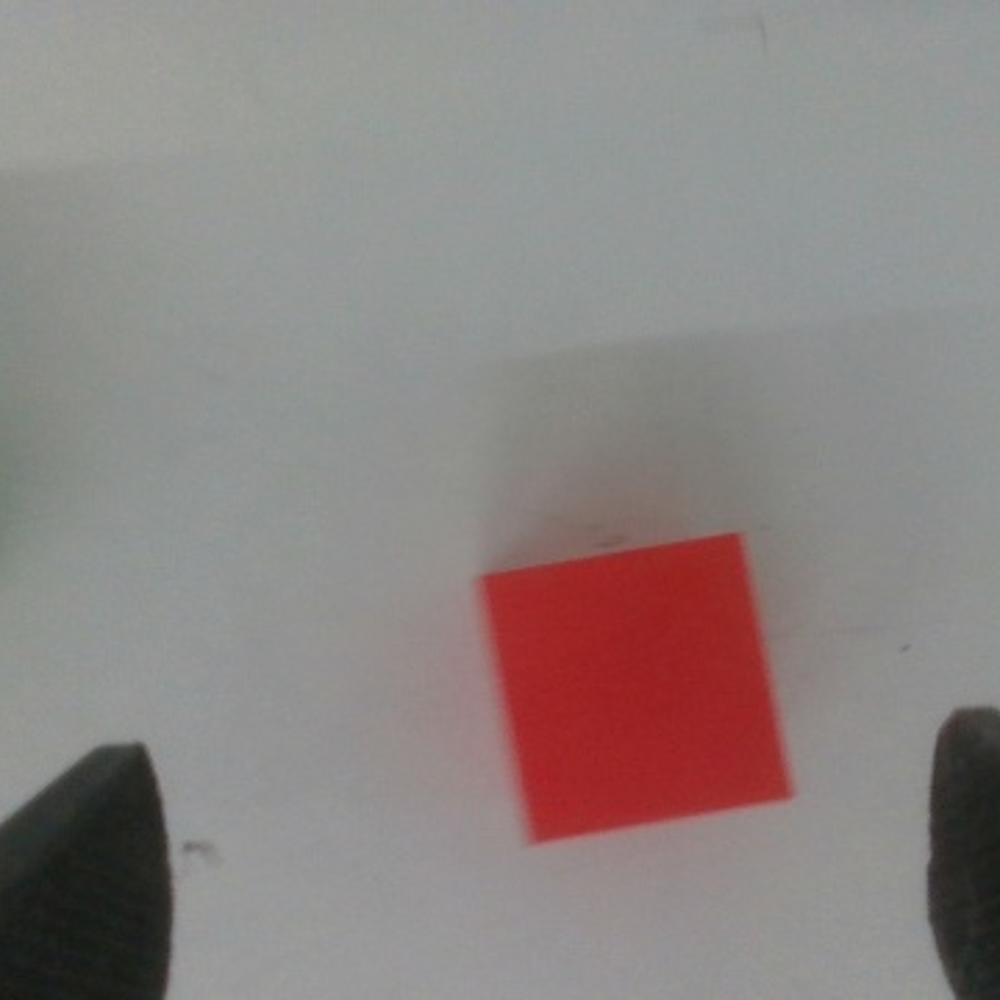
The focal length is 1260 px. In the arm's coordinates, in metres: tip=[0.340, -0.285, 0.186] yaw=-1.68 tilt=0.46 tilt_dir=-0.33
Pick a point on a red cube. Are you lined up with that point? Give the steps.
Red cube: at (634, 684)
Where the gripper would land: (476, 705)
Error right in the image ~ 0.026 m
Error up in the image ~ 0.006 m
Image right, in the arm's axes = (cos(yaw), sin(yaw)) = (cos(-1.68), sin(-1.68)) = (-0.109, -0.994)
Image up, in the arm's axes = (-sin(yaw), cos(yaw)) = (0.994, -0.109)
Move = error right * image right + error up * image up = 0.026 * (-0.109, -0.994) + 0.006 * (0.994, -0.109) = (0.003, -0.026) m
New position = tip + move = (0.340, -0.285) + (0.003, -0.026) = (0.343, -0.311) m
Distance to move = sqrt(0.003**2 + (-0.026)**2) = 0.026 m
Lined up (within 0.02 m)? 0.026 >= 0.02, so no
